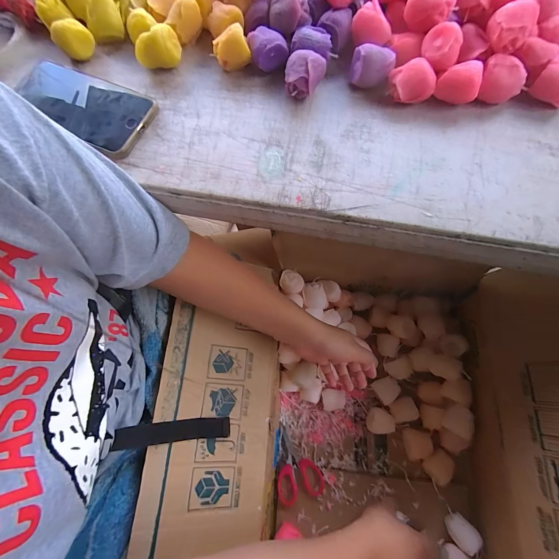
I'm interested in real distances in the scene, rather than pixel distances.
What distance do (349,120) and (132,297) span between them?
0.35 metres

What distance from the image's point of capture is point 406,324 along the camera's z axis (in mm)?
493

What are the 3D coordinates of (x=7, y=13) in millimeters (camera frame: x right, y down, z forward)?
(-338, -330, 372)

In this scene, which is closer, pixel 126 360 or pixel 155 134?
pixel 155 134

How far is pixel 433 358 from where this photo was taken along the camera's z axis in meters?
0.48

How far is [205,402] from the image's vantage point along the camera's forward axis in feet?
1.32

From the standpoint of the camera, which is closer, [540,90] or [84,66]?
[540,90]

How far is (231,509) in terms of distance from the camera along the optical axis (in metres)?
0.38

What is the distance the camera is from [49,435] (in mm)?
231

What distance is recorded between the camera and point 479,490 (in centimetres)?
42.9

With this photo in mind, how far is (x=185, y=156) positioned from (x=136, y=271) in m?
0.13

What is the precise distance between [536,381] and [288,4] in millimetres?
504

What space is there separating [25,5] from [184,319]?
0.42 metres

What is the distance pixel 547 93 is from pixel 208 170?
35.2 cm

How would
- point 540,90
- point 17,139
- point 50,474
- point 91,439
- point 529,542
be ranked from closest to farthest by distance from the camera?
1. point 17,139
2. point 50,474
3. point 91,439
4. point 540,90
5. point 529,542

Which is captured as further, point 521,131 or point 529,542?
point 529,542

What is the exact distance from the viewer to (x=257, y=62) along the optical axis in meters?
0.32

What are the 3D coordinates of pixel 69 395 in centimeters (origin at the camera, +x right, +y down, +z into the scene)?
(-17.6, 9.7, 25.1)

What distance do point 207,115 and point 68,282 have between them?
8.55 inches

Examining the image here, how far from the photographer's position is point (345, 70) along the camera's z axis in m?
0.34

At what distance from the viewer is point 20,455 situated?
8.15 inches

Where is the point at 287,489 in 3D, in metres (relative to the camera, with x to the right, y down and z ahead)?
(0.013, 0.337, 0.481)

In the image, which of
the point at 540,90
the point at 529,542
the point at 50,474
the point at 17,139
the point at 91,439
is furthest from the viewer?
the point at 529,542
